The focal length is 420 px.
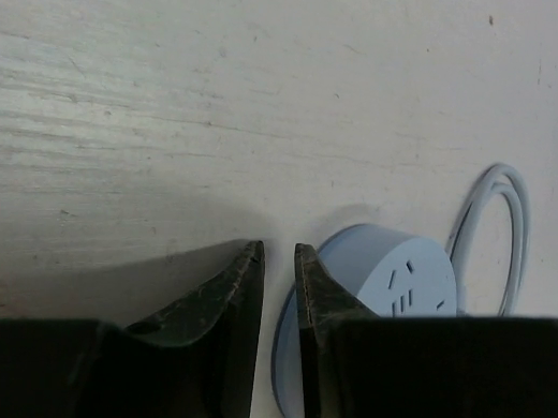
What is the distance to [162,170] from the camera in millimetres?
124

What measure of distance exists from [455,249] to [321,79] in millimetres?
160

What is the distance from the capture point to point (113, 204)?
0.116 m

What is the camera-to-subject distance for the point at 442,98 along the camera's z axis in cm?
23.3

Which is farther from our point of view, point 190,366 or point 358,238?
point 358,238

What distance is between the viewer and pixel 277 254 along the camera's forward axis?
0.529 feet

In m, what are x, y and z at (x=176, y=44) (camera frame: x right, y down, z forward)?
(-0.030, -0.048, 0.122)

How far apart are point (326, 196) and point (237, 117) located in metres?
0.055

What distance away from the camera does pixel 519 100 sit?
0.317 metres

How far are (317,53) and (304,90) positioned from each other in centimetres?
1.6

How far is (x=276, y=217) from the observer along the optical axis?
0.518ft

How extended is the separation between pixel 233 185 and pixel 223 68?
0.038m

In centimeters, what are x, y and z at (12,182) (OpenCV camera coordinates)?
(-6.2, -0.6, 9.9)

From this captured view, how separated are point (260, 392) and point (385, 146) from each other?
0.123 metres

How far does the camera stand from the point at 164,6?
118 mm

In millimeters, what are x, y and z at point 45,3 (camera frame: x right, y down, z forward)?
(-54, -48, 99)

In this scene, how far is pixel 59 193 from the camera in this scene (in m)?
0.107

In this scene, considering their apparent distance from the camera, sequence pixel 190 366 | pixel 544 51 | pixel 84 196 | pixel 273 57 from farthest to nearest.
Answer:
pixel 544 51, pixel 273 57, pixel 84 196, pixel 190 366

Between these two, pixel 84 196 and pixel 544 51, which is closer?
pixel 84 196

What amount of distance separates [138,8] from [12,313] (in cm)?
8.4

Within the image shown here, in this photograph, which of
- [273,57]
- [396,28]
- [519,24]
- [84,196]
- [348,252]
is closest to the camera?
[84,196]

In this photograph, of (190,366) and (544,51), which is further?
(544,51)

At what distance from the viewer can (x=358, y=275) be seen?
0.159 m
